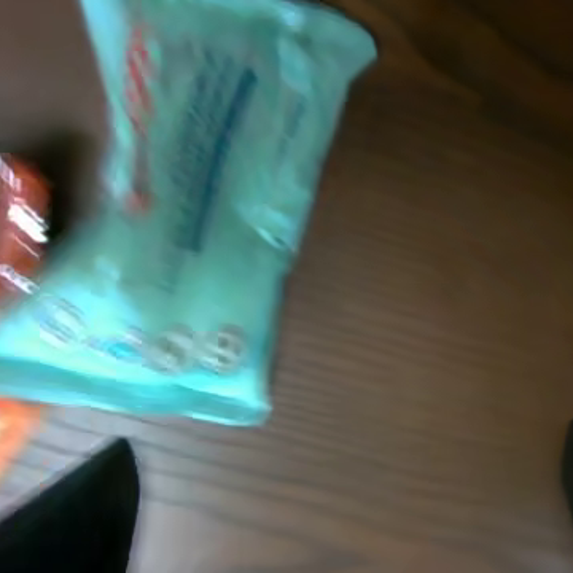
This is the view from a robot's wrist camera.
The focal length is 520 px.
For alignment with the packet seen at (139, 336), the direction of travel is left.
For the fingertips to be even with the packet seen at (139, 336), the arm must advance 5.4 centimeters.
